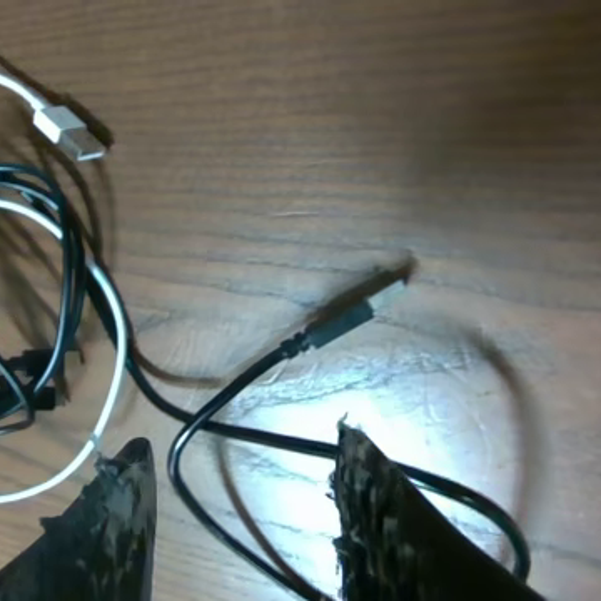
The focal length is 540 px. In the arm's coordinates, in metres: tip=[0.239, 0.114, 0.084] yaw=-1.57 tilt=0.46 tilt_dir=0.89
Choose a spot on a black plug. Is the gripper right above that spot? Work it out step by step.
Black plug: pixel (346, 321)
Where the gripper would land: (335, 365)
Error right in the image ≈ 0.004 m
Error up in the image ≈ 0.016 m
Image right, in the arm's axes = (cos(yaw), sin(yaw)) = (cos(-1.57), sin(-1.57)) = (0.001, -1.000)
Image up, in the arm's axes = (-sin(yaw), cos(yaw)) = (1.000, 0.001)
Move = error right × image right + error up × image up = 0.004 × (0.001, -1.000) + 0.016 × (1.000, 0.001) = (0.016, -0.004) m
Goal = tip + move = (0.239, 0.114) + (0.016, -0.004) = (0.255, 0.110) m
Distance to move = √(0.016² + (-0.004)²) = 0.016 m
Lined up (within 0.02 m)? 0.016 < 0.02, so yes
